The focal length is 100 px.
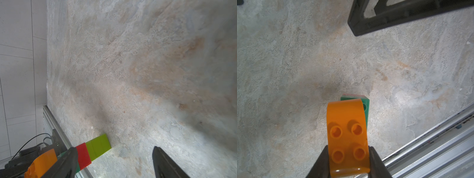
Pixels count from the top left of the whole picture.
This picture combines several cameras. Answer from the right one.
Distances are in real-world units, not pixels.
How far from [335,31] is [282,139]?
0.736 feet

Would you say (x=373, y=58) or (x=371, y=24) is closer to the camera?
(x=371, y=24)

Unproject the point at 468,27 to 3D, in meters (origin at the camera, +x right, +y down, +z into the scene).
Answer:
(0.207, -0.105, 0.198)

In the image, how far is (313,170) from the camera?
62 mm

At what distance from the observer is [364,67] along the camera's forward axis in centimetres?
19.3

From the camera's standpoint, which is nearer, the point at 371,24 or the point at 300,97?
the point at 371,24

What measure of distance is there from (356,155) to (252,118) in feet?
0.781

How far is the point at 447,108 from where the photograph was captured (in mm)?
206

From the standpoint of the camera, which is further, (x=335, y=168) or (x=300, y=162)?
(x=300, y=162)

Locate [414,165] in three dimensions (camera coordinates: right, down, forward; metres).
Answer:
(0.123, 0.150, 0.207)

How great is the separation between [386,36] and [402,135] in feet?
0.608

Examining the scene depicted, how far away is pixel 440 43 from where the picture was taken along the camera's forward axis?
0.198 m

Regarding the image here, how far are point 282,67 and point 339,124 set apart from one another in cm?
18.0

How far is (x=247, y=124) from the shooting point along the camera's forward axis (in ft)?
0.614

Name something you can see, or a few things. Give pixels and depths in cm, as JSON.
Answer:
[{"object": "orange rounded lego brick", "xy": [346, 132], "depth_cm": 7.2}, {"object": "metal rail", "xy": [443, 146], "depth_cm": 20.7}]

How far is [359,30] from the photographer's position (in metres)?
0.096

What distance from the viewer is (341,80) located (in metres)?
0.192

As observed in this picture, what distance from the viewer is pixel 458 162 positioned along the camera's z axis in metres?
0.208
